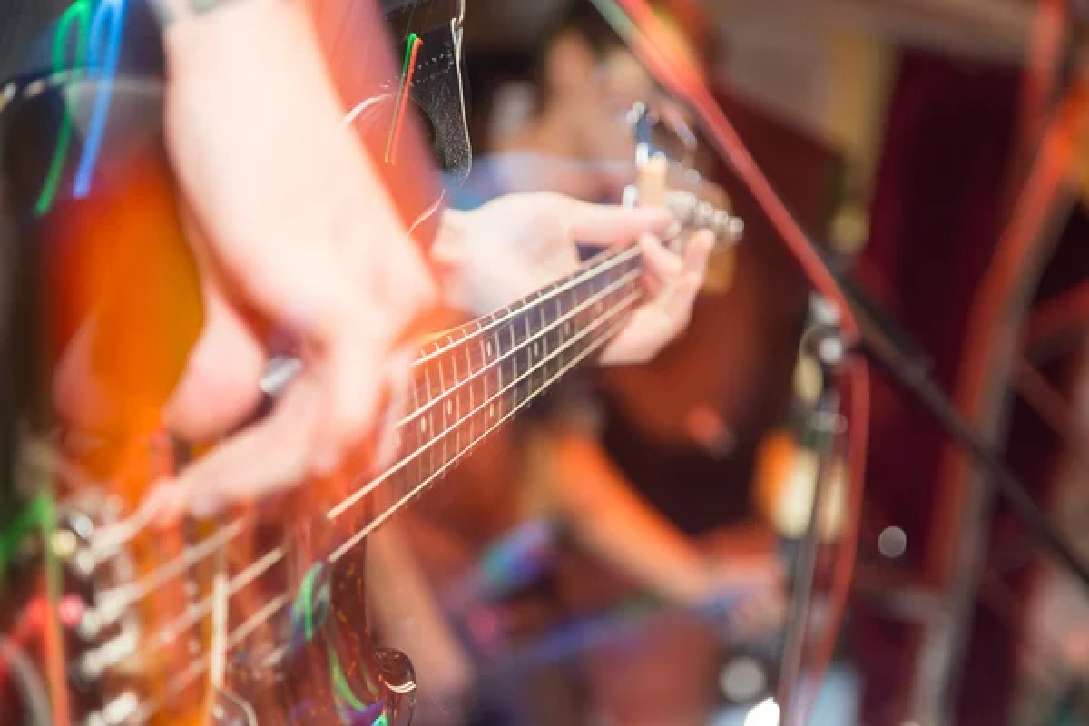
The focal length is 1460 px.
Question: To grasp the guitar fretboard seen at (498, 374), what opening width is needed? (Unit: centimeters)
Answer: 6.4

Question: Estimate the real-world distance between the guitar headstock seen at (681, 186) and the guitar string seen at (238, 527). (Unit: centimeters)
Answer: 45.9

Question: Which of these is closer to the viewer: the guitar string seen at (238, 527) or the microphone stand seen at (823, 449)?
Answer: guitar string

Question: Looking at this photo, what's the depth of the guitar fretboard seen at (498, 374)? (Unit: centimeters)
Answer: 92.1

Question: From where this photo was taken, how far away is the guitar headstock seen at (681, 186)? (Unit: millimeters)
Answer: 1104

